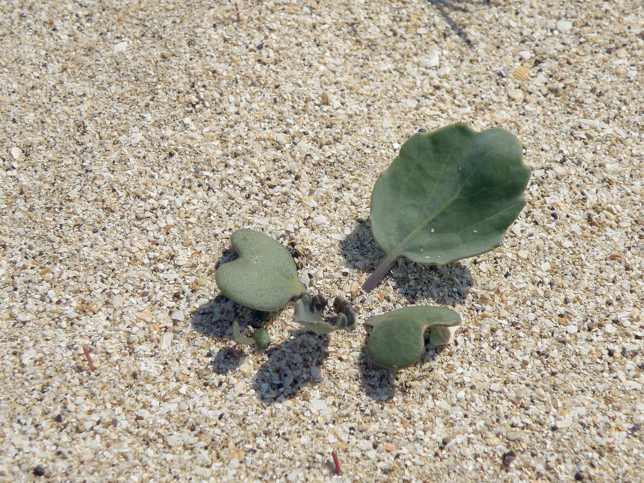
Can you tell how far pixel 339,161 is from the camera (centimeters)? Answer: 18.6 centimetres
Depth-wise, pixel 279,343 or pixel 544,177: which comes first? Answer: pixel 279,343
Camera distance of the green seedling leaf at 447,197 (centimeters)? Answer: 16.5 centimetres
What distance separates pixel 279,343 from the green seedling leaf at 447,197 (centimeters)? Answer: 4.7 centimetres
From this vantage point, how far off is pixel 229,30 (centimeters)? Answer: 20.5 centimetres
